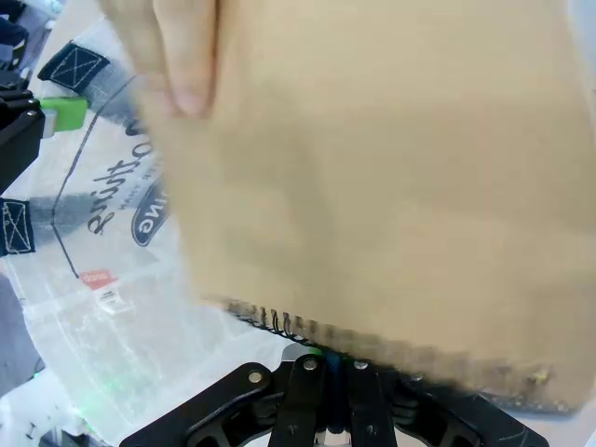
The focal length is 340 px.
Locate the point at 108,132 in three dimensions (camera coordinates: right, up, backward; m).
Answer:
(-0.142, 0.073, -0.215)

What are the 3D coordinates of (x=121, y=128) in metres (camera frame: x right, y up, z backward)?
(-0.133, 0.077, -0.220)

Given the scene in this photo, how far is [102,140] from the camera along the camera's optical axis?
0.708ft

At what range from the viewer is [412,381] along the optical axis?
86 mm

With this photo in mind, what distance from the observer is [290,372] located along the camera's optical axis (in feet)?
0.304

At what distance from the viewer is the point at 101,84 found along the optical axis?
0.591 ft

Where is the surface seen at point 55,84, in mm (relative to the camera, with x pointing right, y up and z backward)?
(-151, 91, -155)

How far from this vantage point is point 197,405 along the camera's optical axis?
0.076 meters

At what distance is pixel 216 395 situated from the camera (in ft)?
0.265

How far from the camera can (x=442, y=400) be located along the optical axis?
0.076 m

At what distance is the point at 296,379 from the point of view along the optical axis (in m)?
0.086

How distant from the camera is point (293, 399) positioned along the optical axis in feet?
0.257
